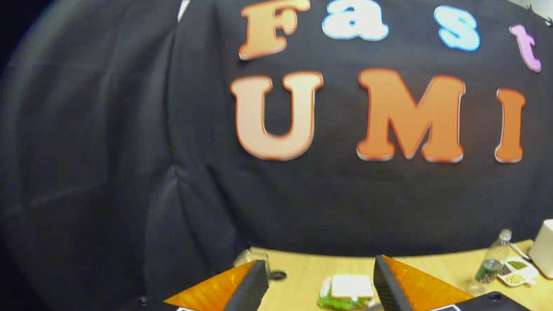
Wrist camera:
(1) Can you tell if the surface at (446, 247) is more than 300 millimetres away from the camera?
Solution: Yes
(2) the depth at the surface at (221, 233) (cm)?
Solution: 78.3 centimetres
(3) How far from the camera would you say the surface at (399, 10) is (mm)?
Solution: 481 millimetres
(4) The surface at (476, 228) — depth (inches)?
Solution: 19.0 inches
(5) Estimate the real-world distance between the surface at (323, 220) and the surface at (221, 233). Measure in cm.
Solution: 39.7 centimetres
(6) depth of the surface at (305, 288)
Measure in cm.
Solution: 50.9 centimetres
